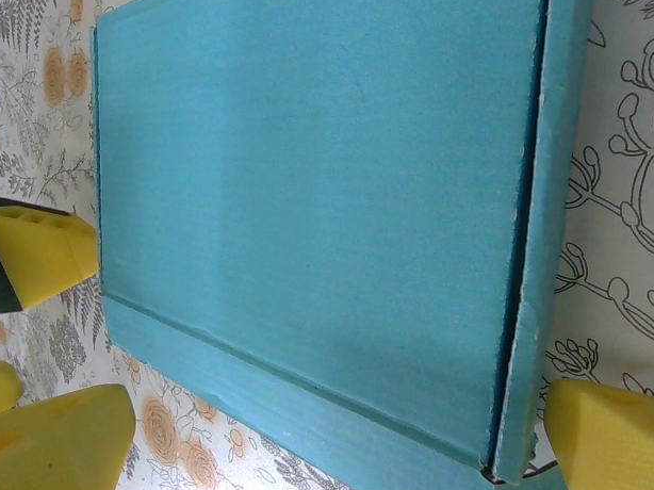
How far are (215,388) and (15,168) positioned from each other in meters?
0.336

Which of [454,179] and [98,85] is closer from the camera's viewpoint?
[454,179]

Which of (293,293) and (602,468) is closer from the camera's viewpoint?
(602,468)

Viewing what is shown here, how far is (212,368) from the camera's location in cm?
15.6

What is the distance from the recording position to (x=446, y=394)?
0.096 m

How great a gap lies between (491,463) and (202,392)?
11.2 centimetres

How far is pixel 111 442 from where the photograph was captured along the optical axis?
0.286 ft

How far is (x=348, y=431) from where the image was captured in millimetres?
116

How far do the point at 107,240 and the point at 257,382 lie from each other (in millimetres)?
113

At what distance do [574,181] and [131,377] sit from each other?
0.263 m

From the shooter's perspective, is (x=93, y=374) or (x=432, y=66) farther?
(x=93, y=374)

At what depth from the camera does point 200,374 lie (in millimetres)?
162

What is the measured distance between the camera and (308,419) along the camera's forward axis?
126 mm

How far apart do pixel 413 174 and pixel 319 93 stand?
36mm

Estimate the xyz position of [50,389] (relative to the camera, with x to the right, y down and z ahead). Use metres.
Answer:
(-0.242, 0.126, 0.364)

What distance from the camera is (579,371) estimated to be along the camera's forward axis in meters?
0.103

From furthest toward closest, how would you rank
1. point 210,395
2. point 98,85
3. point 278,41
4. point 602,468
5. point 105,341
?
point 105,341 → point 98,85 → point 210,395 → point 278,41 → point 602,468

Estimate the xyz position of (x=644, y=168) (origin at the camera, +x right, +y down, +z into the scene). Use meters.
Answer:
(0.071, -0.017, 0.091)

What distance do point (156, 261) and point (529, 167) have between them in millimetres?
146

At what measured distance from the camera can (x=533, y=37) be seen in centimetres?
7.6

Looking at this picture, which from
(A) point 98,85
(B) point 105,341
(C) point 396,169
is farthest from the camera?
(B) point 105,341

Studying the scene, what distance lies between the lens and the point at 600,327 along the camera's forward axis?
99 mm

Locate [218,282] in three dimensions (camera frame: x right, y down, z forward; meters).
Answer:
(-0.038, 0.013, 0.147)
